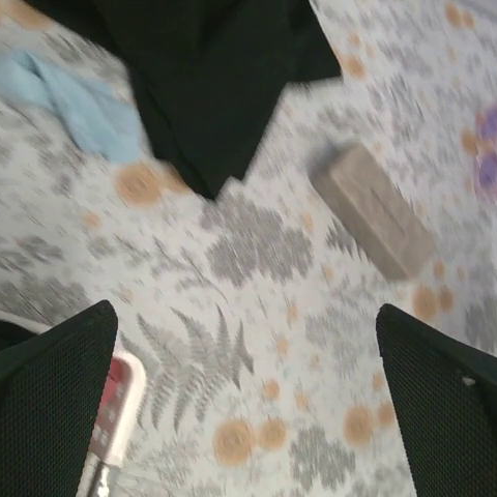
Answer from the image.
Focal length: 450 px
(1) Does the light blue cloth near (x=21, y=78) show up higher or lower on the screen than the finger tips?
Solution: higher
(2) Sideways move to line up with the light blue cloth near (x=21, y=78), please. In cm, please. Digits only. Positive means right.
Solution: -17.6
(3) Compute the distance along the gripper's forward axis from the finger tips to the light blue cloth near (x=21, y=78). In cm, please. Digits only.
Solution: 23.8
